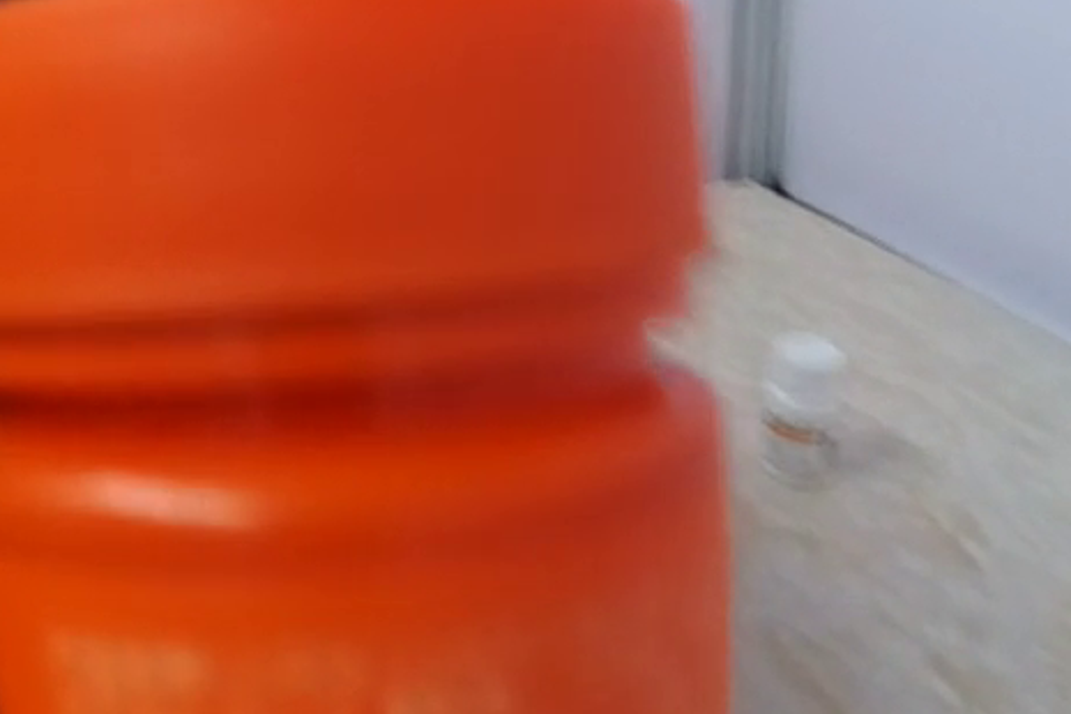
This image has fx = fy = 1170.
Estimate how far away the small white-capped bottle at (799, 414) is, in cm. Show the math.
True size ≈ 6.4 cm
Edges: (791, 479), (809, 335)
Size in the image = √((809 - 791)² + (479 - 335)²) = 145 px
Distance = focal length · true size / size in the image = 1170 · 6.4 / 145 = 51.6 cm
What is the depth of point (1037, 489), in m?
0.495
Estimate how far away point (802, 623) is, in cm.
42.4
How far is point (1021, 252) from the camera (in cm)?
69.6
